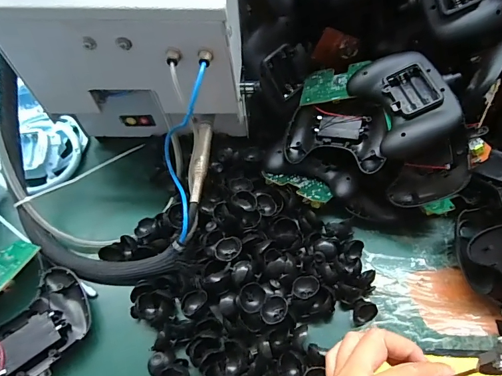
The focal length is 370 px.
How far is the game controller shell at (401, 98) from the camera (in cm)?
38.6
